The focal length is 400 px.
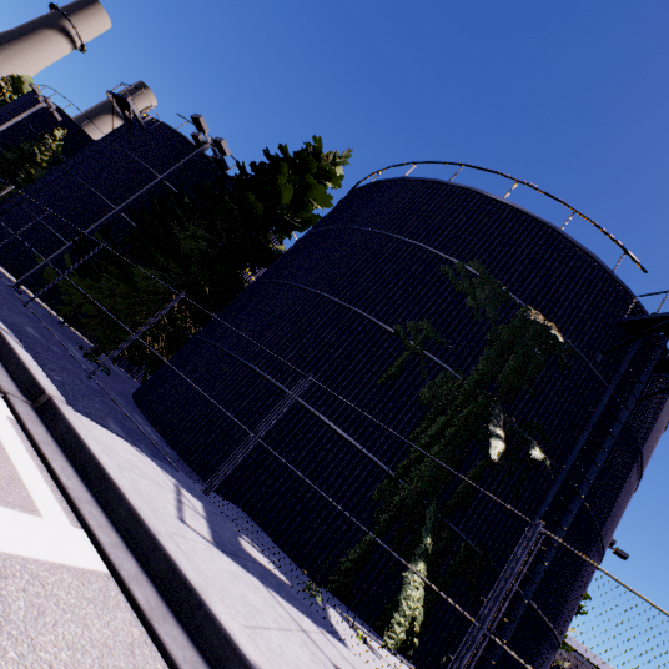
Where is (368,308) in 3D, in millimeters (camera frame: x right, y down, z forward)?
(1019, -716, 11575)

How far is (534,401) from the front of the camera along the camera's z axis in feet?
34.5

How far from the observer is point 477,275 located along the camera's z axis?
11754 mm

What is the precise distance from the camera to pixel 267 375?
11032 mm

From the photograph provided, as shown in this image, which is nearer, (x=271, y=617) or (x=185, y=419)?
(x=271, y=617)

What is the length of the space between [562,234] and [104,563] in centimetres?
1379

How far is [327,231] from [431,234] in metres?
4.22

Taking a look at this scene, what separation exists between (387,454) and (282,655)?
251 inches

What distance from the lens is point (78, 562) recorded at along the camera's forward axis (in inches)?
114

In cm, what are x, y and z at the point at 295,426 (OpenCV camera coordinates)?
(-97, 232, 996)

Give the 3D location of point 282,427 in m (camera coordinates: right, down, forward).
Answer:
(-1.28, 2.36, 9.99)

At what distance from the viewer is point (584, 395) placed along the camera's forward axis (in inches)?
434

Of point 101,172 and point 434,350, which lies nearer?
point 434,350

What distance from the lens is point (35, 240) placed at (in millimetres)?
21848

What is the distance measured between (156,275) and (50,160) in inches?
1042

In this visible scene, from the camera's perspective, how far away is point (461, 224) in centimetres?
1284

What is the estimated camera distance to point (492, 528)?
9.39 metres

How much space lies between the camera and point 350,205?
16.2m

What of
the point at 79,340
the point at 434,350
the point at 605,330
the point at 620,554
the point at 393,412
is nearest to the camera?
the point at 393,412

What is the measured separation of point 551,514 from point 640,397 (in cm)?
516

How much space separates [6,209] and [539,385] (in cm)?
2725

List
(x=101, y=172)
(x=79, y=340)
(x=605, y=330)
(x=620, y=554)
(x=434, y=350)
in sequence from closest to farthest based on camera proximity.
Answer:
(x=434, y=350), (x=605, y=330), (x=79, y=340), (x=620, y=554), (x=101, y=172)

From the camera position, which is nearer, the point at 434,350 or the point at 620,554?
the point at 434,350
